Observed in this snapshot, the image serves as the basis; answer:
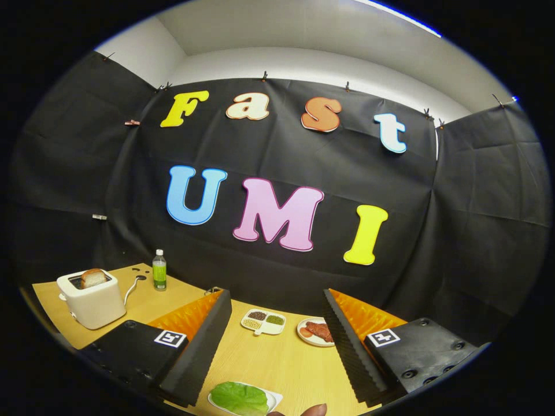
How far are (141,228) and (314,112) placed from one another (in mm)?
1184

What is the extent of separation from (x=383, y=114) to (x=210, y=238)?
1.150 meters

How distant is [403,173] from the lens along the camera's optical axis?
0.761m

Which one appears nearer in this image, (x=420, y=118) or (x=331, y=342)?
(x=331, y=342)

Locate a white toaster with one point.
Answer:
[92,297]

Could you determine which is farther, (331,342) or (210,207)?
(210,207)

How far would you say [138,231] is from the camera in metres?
0.890

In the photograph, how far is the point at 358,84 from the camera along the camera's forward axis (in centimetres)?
82.6

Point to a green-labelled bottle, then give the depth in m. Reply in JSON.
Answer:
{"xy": [159, 270], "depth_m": 0.644}

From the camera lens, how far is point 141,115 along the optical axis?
0.939 m

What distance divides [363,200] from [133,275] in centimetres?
117.6

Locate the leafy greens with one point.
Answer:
[239, 397]

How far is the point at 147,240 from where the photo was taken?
876 millimetres

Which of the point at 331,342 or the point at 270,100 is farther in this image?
the point at 270,100

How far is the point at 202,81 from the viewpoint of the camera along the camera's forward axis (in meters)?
0.944

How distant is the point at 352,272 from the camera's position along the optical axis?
2.490ft

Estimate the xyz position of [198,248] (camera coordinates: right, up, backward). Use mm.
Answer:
(-383, -221, -836)

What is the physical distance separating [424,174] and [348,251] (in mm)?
610

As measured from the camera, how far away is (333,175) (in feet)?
2.623

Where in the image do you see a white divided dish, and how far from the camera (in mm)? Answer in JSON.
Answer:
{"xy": [263, 322], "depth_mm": 563}

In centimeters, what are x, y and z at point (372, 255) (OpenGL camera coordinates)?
(42.8, -24.5, -75.8)

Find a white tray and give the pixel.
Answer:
(272, 398)

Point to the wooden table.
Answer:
(276, 364)
